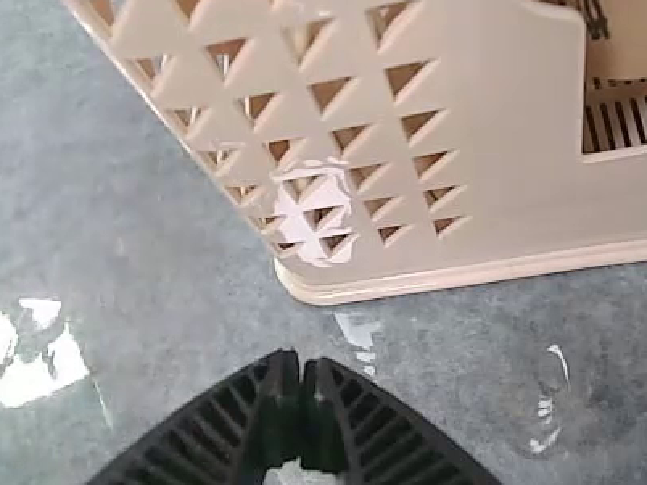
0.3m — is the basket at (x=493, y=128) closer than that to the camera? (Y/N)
Y
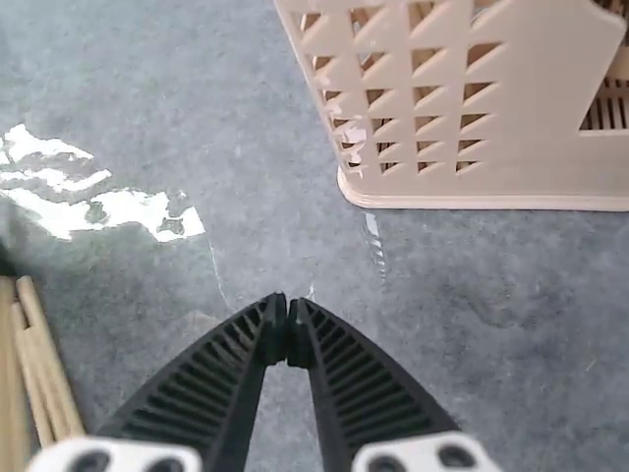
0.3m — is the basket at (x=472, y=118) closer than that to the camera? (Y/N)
Y
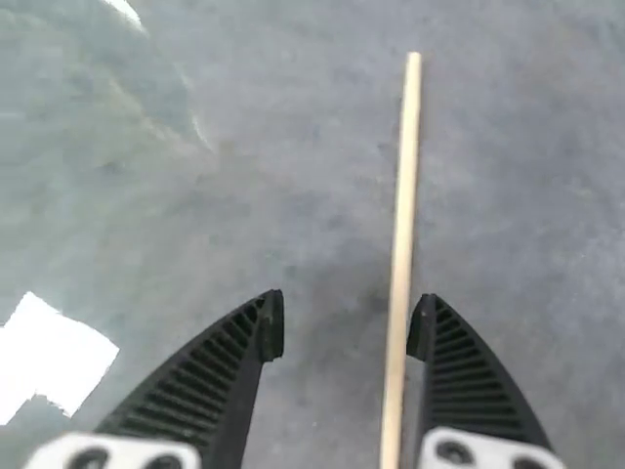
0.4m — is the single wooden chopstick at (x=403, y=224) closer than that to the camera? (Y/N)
Y
